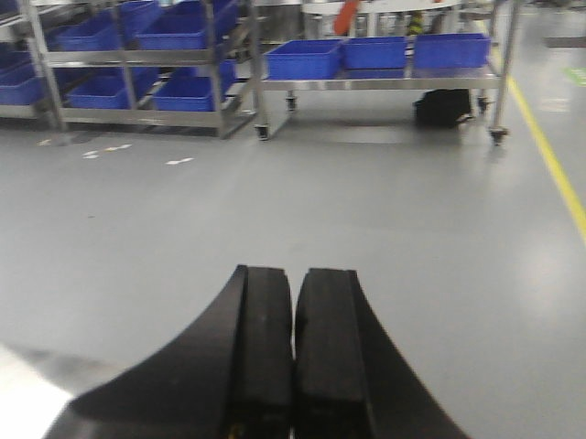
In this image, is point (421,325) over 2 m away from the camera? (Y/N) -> N.
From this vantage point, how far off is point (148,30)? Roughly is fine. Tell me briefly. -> 3.1 m or so.
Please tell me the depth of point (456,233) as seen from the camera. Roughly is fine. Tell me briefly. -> 1.8 m.
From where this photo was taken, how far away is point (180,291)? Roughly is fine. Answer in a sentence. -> That's 1.6 m.
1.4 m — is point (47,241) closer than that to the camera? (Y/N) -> N.
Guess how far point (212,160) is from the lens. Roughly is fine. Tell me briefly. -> Approximately 2.6 m.
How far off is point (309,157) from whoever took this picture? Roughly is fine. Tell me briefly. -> Looks like 2.6 m.
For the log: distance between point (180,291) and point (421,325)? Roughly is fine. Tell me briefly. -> 0.8 m
